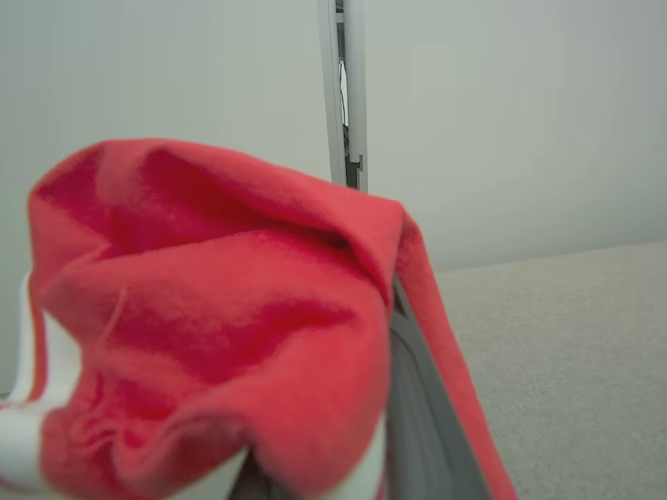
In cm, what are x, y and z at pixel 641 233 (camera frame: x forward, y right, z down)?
(89.6, 90.3, -4.8)

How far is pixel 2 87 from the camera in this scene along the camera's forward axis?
539 millimetres

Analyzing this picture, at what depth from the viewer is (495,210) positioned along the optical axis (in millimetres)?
787

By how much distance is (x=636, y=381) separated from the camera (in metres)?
0.28

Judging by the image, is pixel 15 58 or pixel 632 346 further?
pixel 15 58

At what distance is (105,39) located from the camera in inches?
21.08

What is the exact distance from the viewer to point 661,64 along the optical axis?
670 millimetres

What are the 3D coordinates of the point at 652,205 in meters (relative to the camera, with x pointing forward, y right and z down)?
(0.857, 0.902, -0.125)

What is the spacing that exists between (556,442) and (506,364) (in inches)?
3.27

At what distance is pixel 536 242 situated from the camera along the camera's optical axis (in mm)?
853

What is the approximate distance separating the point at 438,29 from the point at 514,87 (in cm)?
20.4

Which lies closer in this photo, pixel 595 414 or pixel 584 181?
pixel 595 414

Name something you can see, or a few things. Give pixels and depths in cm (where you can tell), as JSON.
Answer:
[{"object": "clothing", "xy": [213, 332]}, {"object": "seat", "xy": [616, 362], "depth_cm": 30.5}]

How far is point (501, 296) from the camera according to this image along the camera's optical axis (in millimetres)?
429

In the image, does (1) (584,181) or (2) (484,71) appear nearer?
(2) (484,71)

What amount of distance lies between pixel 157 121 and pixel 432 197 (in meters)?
0.55

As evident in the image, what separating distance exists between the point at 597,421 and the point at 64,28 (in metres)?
0.83

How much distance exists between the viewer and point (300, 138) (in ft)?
2.14
